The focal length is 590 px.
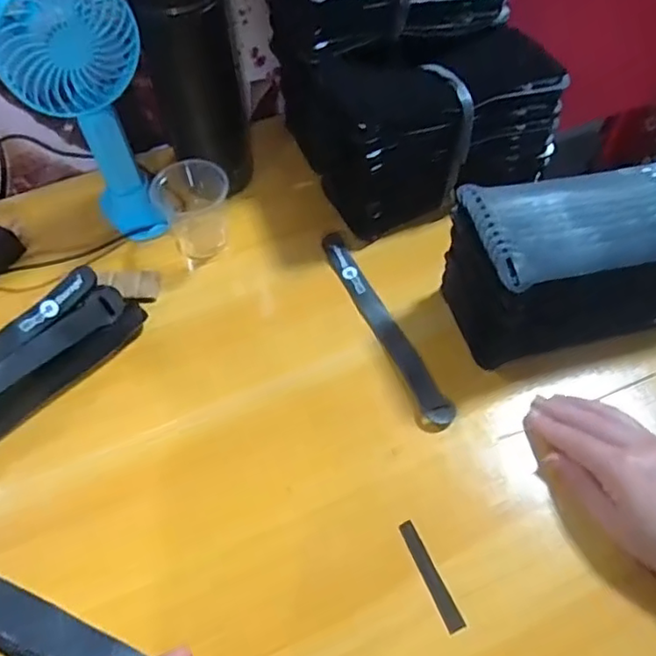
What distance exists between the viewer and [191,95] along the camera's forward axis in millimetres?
518

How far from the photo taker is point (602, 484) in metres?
0.384

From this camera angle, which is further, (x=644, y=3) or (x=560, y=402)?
(x=644, y=3)

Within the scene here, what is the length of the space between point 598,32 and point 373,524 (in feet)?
4.734

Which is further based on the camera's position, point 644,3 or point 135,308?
point 644,3

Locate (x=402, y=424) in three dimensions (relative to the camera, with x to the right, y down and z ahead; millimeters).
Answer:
(55, 72, 443)

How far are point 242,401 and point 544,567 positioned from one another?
0.240m

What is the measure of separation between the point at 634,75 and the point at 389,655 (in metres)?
1.401

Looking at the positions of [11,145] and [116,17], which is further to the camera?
[11,145]

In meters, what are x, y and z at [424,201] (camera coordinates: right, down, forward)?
(0.088, -0.115, 0.540)

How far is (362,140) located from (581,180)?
171 millimetres

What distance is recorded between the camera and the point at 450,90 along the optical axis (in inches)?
20.04

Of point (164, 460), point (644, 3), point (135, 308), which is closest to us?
point (164, 460)

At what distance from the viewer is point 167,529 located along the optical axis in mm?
412

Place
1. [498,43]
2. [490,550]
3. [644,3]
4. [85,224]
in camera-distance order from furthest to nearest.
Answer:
1. [644,3]
2. [85,224]
3. [498,43]
4. [490,550]

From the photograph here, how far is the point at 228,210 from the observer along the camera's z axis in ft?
1.910

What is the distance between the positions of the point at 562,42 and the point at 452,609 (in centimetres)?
153.7

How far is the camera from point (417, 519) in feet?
1.332

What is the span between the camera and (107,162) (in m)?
0.529

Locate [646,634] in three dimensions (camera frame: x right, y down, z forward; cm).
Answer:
(19.7, 19.0, 36.8)

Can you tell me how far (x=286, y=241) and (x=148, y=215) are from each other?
131 millimetres

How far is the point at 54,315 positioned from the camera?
0.464 metres

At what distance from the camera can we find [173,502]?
42.2 centimetres
